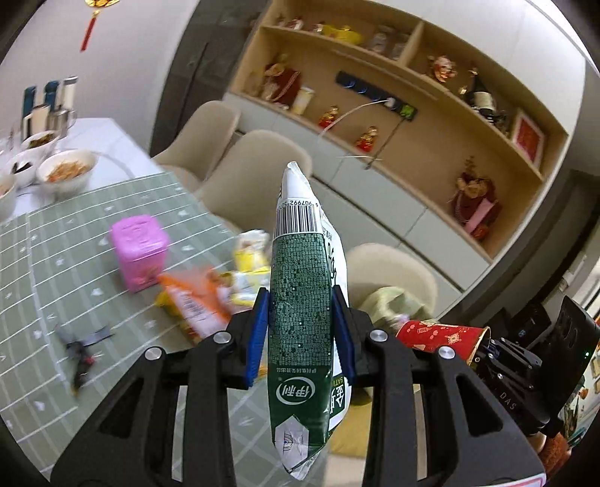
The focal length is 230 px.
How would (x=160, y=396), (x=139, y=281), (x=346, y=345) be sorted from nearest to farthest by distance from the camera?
(x=160, y=396), (x=346, y=345), (x=139, y=281)

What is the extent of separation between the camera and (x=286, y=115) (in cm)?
101.6

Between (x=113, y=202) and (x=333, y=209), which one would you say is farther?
(x=333, y=209)

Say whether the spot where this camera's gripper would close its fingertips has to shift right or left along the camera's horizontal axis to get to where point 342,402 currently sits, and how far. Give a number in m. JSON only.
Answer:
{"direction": "right", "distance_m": 0.027}

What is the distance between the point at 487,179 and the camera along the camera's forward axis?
2.834ft

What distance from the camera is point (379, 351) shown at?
2.77 inches

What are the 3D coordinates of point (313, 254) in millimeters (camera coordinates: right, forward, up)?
(8, 117, -8)

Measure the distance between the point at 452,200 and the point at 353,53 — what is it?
35.78 inches

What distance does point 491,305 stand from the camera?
6.373 feet

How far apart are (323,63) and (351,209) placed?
35.97 inches

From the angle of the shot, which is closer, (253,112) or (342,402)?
(342,402)

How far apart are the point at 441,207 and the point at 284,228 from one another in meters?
1.23

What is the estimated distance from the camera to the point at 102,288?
0.846ft

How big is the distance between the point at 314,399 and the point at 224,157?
3.483ft

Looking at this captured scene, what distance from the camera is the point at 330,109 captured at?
3.675ft

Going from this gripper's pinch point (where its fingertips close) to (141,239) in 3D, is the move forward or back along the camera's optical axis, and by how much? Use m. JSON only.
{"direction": "forward", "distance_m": 0.128}

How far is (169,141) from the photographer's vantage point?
1.52 meters

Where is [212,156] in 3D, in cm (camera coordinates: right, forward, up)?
(-45.0, 110.0, 43.6)

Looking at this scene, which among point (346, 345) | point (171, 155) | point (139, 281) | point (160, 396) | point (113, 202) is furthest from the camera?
point (171, 155)

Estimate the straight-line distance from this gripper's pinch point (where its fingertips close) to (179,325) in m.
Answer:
0.25

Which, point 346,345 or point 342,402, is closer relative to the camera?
point 346,345

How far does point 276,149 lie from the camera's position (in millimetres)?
911

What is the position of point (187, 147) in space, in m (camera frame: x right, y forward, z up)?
(-0.641, 1.152, 0.530)

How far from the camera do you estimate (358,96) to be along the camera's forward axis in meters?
1.06

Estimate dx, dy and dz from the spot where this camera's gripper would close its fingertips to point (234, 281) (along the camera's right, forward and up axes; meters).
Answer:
(-0.098, 0.215, -0.030)

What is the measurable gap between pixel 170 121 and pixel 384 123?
156.5 centimetres

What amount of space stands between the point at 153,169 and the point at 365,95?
1.09m
